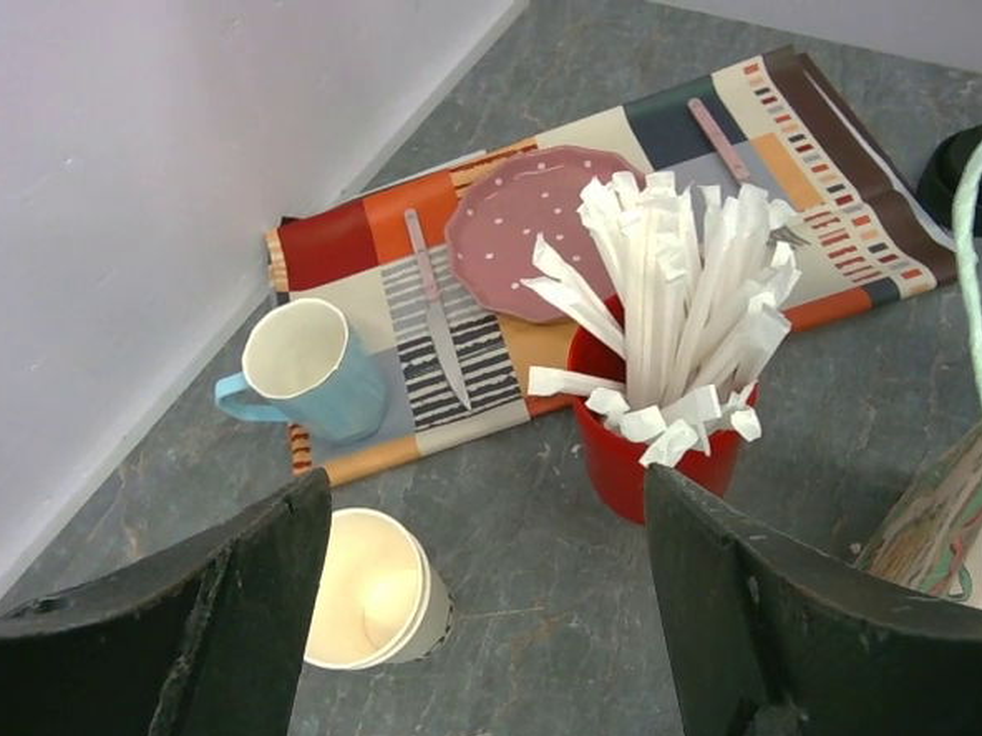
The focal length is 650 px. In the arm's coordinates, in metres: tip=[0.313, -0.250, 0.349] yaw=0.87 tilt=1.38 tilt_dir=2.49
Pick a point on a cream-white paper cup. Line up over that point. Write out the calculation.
Cream-white paper cup: pixel (382, 604)
Going straight down, the gripper lands at: (610, 659)
Error right in the picture ≈ -0.154 m
Error up in the picture ≈ 0.036 m
Picture right, in the arm's axes = (cos(yaw), sin(yaw)) = (cos(0.87), sin(0.87)) = (0.645, 0.764)
Picture up, in the arm's axes = (-sin(yaw), cos(yaw)) = (-0.764, 0.645)
Move = error right · picture right + error up · picture up = -0.154 · (0.645, 0.764) + 0.036 · (-0.764, 0.645) = (-0.127, -0.094) m
Goal = tip + move = (0.313, -0.250) + (-0.127, -0.094) = (0.186, -0.344) m
Distance to move = √((-0.127)² + (-0.094)²) = 0.158 m
Already lined up (within 0.02 m)? 0.158 ≥ 0.02, so no
